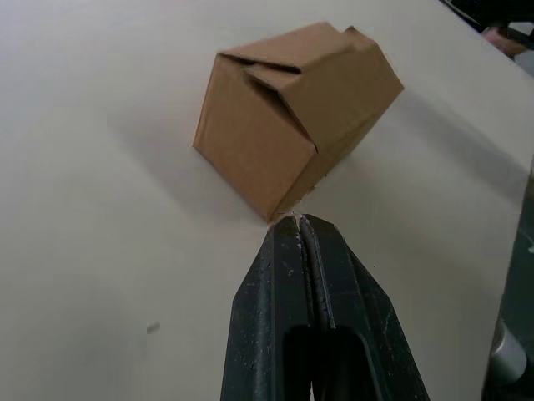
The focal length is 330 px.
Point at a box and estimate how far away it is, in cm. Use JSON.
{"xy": [294, 99], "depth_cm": 15.0}
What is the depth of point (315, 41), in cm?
18.5
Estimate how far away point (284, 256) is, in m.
0.070
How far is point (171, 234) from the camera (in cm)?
16.5
